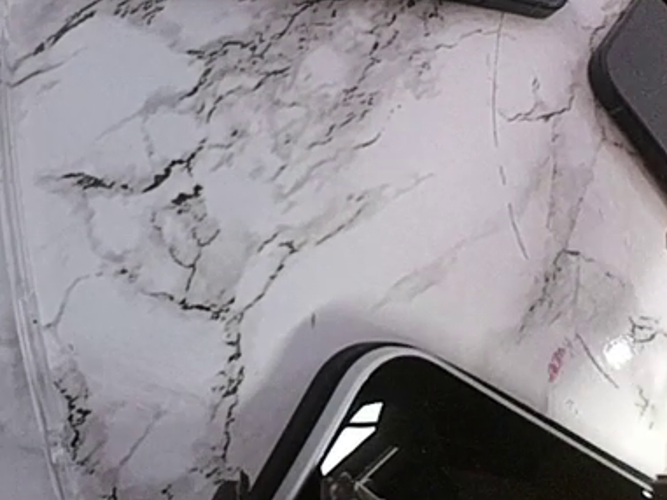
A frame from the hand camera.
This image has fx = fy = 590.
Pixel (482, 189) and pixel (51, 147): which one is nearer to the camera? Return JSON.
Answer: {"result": "pixel (51, 147)"}
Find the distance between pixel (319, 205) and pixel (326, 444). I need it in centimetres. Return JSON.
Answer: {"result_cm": 5.2}
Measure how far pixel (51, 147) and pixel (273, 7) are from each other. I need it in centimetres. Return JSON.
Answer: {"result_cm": 6.2}
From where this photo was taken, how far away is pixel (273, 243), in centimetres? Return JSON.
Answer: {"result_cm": 12.5}
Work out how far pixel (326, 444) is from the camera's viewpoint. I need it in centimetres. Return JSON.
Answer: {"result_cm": 10.3}
